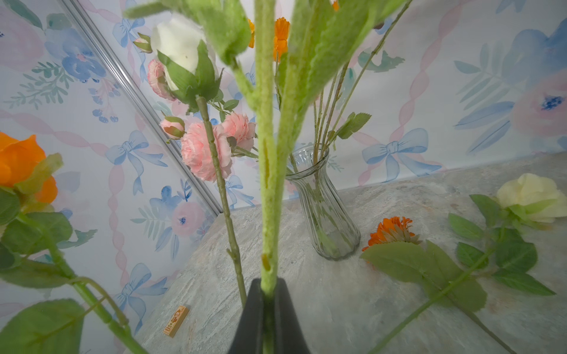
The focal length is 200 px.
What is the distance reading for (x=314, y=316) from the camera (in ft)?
1.165

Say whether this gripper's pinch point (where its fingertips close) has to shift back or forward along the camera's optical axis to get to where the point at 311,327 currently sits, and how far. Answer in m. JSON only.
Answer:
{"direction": "back", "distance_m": 0.030}

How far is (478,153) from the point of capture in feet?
1.463

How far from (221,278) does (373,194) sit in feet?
1.508

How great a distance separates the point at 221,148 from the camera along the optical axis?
246mm

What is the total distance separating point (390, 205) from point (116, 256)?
75.5 centimetres

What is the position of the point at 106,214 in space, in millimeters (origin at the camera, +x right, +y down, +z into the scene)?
(-476, 102, 574)

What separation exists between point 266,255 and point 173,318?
0.558 m

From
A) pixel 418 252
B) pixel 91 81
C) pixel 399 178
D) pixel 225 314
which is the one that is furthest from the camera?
pixel 91 81

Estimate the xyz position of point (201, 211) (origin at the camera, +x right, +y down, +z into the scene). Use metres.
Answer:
(-0.297, 0.138, 0.848)

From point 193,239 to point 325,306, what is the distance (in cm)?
59.4

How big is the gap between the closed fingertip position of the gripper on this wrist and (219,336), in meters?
0.423

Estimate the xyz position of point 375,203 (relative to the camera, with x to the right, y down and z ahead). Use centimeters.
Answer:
(26.3, 6.3, 49.8)

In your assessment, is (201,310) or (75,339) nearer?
(75,339)

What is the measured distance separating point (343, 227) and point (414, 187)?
0.743ft

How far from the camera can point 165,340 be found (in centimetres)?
47.0

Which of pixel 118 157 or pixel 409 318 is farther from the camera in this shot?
pixel 118 157

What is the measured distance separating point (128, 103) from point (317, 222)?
72.5cm

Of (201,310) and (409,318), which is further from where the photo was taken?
(201,310)

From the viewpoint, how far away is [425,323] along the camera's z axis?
0.915 ft

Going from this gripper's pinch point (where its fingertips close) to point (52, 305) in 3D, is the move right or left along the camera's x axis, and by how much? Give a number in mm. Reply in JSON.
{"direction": "left", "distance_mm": 113}

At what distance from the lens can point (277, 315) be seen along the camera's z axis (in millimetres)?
69

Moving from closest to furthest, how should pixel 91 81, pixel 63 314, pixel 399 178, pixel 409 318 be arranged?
1. pixel 63 314
2. pixel 409 318
3. pixel 399 178
4. pixel 91 81

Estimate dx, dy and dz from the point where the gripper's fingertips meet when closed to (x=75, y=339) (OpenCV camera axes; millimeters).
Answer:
(-104, 30, 10)

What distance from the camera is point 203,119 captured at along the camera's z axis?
6.62 inches

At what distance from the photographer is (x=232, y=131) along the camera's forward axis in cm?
31.9

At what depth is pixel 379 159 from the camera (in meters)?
0.538
